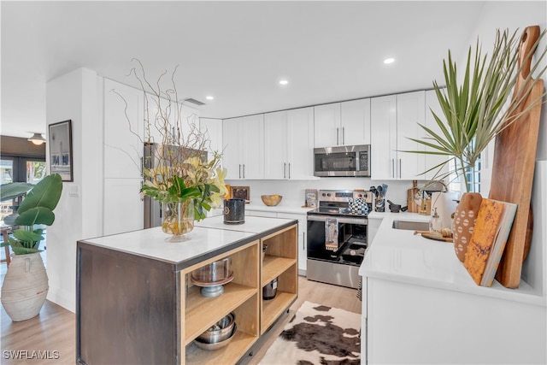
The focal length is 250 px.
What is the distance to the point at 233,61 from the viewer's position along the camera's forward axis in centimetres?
239

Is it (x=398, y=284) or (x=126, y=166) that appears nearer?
(x=398, y=284)

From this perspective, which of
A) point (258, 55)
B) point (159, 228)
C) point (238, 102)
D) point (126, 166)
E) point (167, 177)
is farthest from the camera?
point (238, 102)

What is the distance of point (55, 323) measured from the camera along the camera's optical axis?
7.78ft

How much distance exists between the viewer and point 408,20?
69.0 inches

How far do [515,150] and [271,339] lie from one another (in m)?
2.02

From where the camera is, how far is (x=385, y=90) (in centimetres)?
306

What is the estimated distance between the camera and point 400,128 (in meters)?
3.15

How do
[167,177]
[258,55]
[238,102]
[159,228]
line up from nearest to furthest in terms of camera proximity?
[167,177]
[159,228]
[258,55]
[238,102]

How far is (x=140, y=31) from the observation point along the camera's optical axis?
191cm

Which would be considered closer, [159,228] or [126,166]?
[159,228]

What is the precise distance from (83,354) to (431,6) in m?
3.01

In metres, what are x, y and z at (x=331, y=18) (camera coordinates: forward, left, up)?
(1.75, -0.40, 1.14)

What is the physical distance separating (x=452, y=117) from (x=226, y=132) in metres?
3.83

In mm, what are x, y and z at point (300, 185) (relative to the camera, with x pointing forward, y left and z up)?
(4207, -451, -43)

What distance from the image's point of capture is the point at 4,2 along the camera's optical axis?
161 cm

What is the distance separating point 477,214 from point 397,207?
7.77 ft

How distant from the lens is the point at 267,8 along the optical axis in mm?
1650

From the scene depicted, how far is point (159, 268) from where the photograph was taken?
117cm

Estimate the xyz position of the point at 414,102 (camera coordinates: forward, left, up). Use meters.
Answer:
(3.07, -1.73, 0.98)

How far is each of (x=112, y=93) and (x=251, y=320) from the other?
9.07ft

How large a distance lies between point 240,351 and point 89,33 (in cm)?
257
